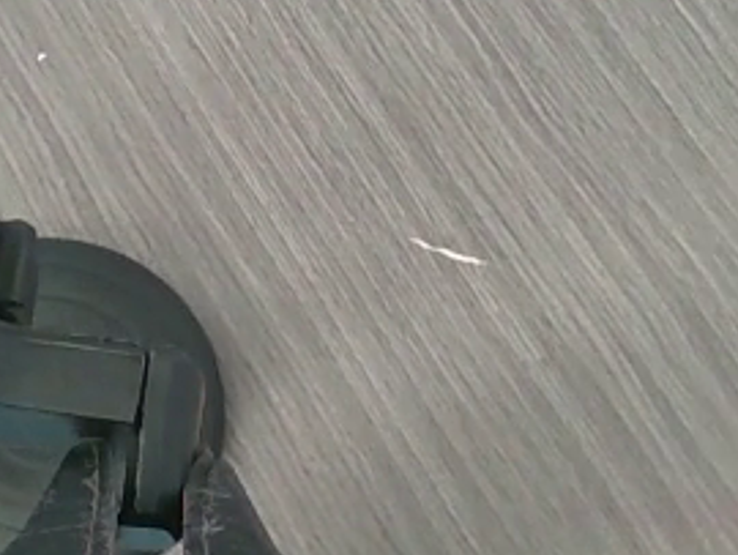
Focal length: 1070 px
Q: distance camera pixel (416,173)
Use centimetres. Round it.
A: About 37 centimetres.
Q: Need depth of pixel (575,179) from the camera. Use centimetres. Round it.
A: It's roughly 37 centimetres from the lens.
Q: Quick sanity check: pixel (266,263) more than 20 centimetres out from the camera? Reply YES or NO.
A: YES
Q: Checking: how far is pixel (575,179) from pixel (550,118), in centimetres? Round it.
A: Estimated: 2 centimetres.
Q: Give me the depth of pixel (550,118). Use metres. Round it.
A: Close to 0.38 metres.
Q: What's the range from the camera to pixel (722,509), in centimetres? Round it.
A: Maybe 35 centimetres.
